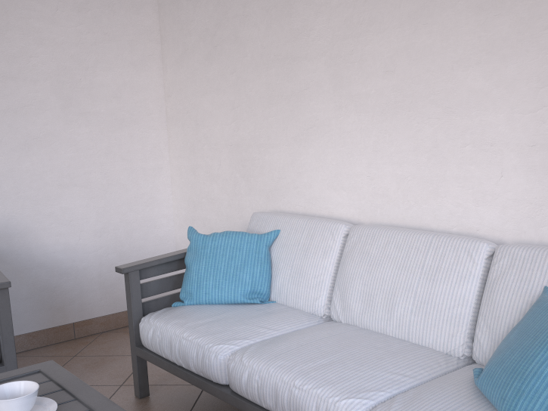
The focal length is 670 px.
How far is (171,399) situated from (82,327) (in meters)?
1.16

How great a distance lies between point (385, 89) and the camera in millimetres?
2686

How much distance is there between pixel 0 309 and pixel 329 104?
1615mm

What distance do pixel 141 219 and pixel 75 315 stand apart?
68cm

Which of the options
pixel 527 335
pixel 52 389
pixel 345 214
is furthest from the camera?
pixel 345 214

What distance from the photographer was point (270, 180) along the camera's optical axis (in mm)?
3352

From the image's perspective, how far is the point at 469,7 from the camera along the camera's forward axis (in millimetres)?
2339

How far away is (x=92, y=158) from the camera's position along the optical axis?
384 centimetres

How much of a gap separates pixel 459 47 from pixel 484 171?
45 centimetres

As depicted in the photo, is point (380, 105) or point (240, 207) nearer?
point (380, 105)

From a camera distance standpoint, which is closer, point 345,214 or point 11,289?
point 345,214

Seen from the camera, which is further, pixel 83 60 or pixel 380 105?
pixel 83 60

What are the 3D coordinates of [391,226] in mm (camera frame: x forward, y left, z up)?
(2742, -482, -86)

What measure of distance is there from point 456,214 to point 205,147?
174 centimetres

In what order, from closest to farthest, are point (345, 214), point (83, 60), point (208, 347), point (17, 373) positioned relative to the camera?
point (17, 373), point (208, 347), point (345, 214), point (83, 60)

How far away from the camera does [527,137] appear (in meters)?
2.21

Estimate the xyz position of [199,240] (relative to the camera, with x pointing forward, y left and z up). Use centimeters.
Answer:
(296, 33, -16)

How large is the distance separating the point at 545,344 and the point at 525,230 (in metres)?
0.71

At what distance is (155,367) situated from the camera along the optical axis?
3.32 m

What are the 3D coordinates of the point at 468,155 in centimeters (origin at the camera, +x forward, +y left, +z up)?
(241, -70, 18)

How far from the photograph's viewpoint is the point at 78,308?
12.6ft

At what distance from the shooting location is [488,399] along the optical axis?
5.65 feet

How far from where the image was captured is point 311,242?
2.80 metres
